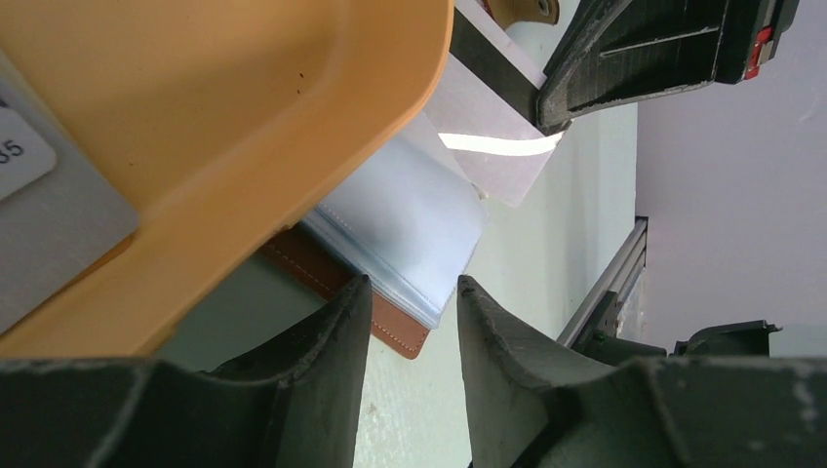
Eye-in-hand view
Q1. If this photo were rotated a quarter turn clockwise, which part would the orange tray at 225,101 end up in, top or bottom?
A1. Top.

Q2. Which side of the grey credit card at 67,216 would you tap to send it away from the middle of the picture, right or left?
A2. Right.

